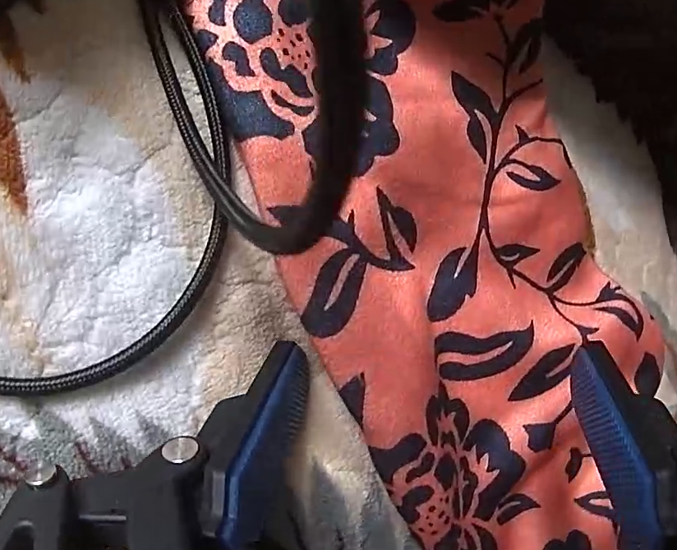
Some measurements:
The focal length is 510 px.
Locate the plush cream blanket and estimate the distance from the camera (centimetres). [52, 181], 9.5 centimetres
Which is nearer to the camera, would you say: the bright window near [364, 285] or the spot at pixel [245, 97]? No bright window visible.
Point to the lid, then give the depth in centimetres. No lid in this image.
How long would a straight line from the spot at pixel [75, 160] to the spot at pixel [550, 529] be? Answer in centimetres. 18.0
